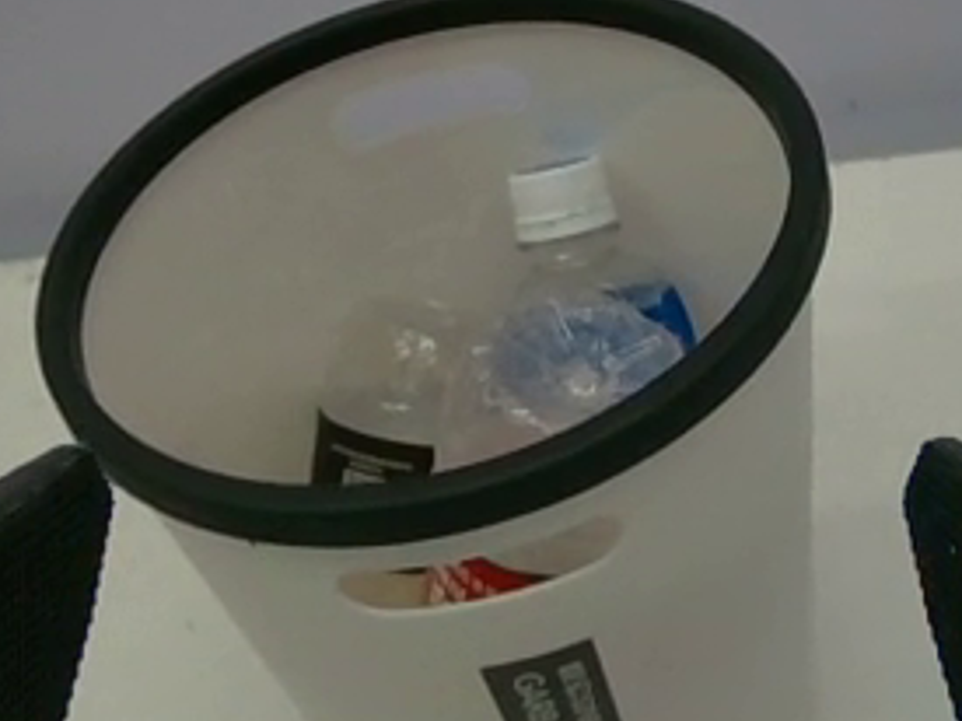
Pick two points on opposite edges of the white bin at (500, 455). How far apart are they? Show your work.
Actual span ≈ 17.0 cm
Endpoints: (84, 441), (808, 466)
Span in the image = √((808 - 84)² + (466 - 441)²) = 724 px
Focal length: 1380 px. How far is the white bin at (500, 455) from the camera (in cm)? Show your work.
Distance = focal length · actual span / span in the image = 1380 · 17.0 / 724 = 32.4 cm
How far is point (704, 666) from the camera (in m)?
0.346
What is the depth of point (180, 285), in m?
0.387
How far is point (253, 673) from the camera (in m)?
0.541
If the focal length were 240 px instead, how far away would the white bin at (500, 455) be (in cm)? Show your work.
Distance = focal length · actual span / span in the image = 240 · 17.0 / 724 = 5.6 cm
